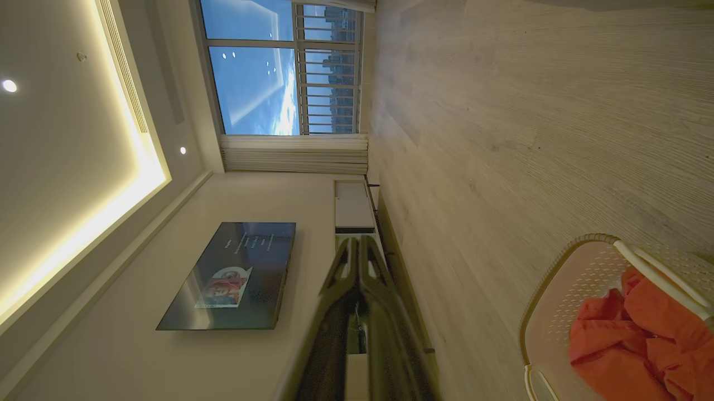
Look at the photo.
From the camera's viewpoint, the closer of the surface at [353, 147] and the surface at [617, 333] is the surface at [617, 333].
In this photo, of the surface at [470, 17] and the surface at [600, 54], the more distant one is the surface at [470, 17].
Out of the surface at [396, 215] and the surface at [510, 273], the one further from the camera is the surface at [396, 215].
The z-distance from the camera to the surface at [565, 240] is 23 inches.
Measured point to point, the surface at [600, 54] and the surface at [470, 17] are 25 inches apart.
